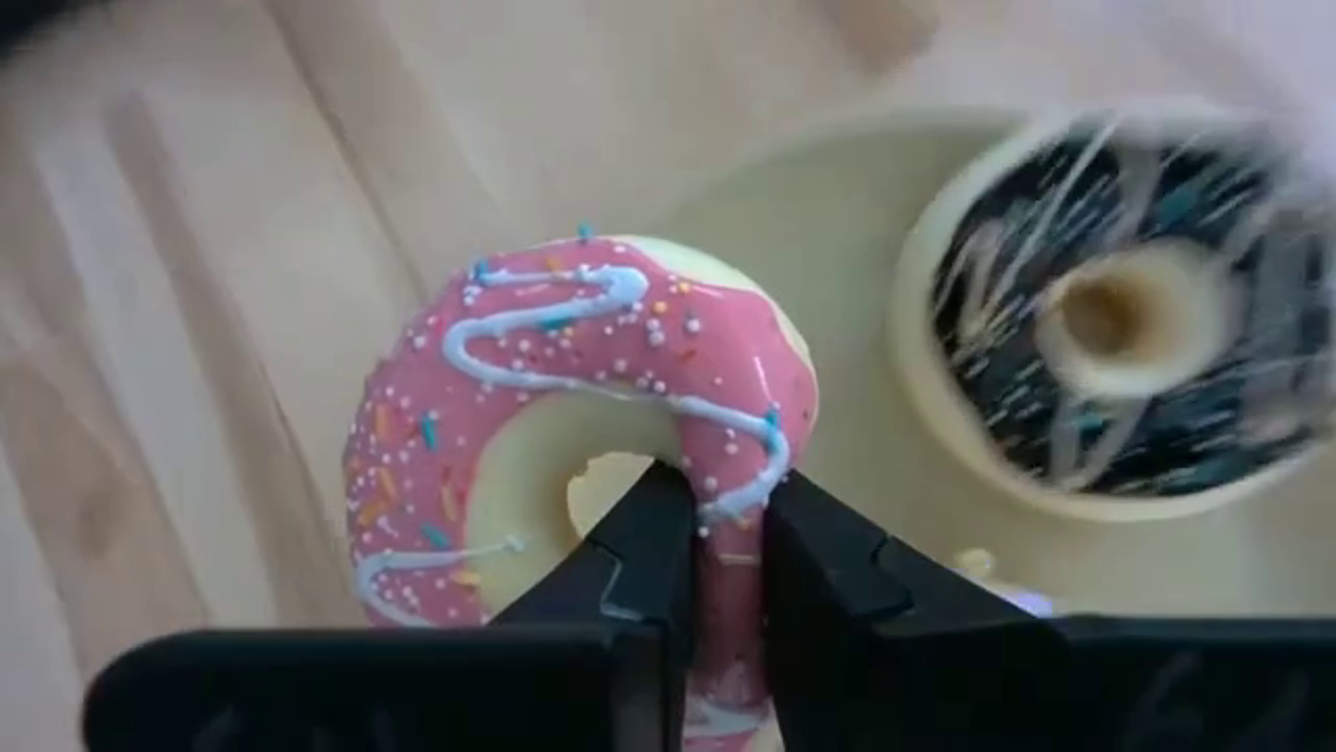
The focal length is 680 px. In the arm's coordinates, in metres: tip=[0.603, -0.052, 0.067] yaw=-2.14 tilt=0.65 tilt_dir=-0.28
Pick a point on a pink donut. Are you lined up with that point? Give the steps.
Pink donut: pixel (719, 491)
Spot straight below the gripper: (729, 485)
Gap right in the picture ≈ 0.002 m
Gap up in the picture ≈ -0.003 m
Picture right, in the arm's axes = (cos(yaw), sin(yaw)) = (cos(-2.14), sin(-2.14)) = (-0.539, -0.842)
Picture up, in the arm's axes = (-sin(yaw), cos(yaw)) = (0.842, -0.539)
Move = gap right × picture right + gap up × picture up = 0.002 × (-0.539, -0.842) + (-0.003) × (0.842, -0.539) = (-0.004, 0.000) m
New position = tip + move = (0.603, -0.052) + (-0.004, 0.000) = (0.599, -0.052) m
Distance to move = √((-0.004)² + 0.000²) = 0.004 m
Lined up (within 0.02 m)? 0.004 < 0.02, so yes
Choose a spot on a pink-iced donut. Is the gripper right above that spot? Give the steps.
Pink-iced donut: pixel (585, 418)
Spot straight below the gripper: (729, 485)
Gap right in the picture ≈ -0.016 m
Gap up in the picture ≈ 0.008 m
Picture right, in the arm's axes = (cos(yaw), sin(yaw)) = (cos(-2.14), sin(-2.14)) = (-0.539, -0.842)
Picture up, in the arm's axes = (-sin(yaw), cos(yaw)) = (0.842, -0.539)
Move = gap right × picture right + gap up × picture up = -0.016 × (-0.539, -0.842) + 0.008 × (0.842, -0.539) = (0.015, 0.009) m
New position = tip + move = (0.603, -0.052) + (0.015, 0.009) = (0.618, -0.043) m
Distance to move = √(0.015² + 0.009²) = 0.017 m
Lined up (within 0.02 m)? 0.017 < 0.02, so yes
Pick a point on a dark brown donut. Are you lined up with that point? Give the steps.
Dark brown donut: pixel (1130, 314)
Spot straight below the gripper: (729, 485)
Gap right in the picture ≈ 0.075 m
Gap up in the picture ≈ 0.034 m
Picture right, in the arm's axes = (cos(yaw), sin(yaw)) = (cos(-2.14), sin(-2.14)) = (-0.539, -0.842)
Picture up, in the arm's axes = (-sin(yaw), cos(yaw)) = (0.842, -0.539)
Move = gap right × picture right + gap up × picture up = 0.075 × (-0.539, -0.842) + 0.034 × (0.842, -0.539) = (-0.012, -0.081) m
New position = tip + move = (0.603, -0.052) + (-0.012, -0.081) = (0.591, -0.133) m
Distance to move = √((-0.012)² + (-0.081)²) = 0.082 m
Lined up (within 0.02 m)? 0.082 ≥ 0.02, so no
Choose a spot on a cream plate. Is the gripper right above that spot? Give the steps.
Cream plate: pixel (877, 209)
Spot straight below the gripper: (729, 485)
Gap right in the picture ≈ 0.033 m
Gap up in the picture ≈ 0.073 m
Picture right, in the arm's axes = (cos(yaw), sin(yaw)) = (cos(-2.14), sin(-2.14)) = (-0.539, -0.842)
Picture up, in the arm's axes = (-sin(yaw), cos(yaw)) = (0.842, -0.539)
Move = gap right × picture right + gap up × picture up = 0.033 × (-0.539, -0.842) + 0.073 × (0.842, -0.539) = (0.044, -0.067) m
New position = tip + move = (0.603, -0.052) + (0.044, -0.067) = (0.647, -0.119) m
Distance to move = √(0.044² + (-0.067)²) = 0.080 m
Lined up (within 0.02 m)? 0.080 ≥ 0.02, so no
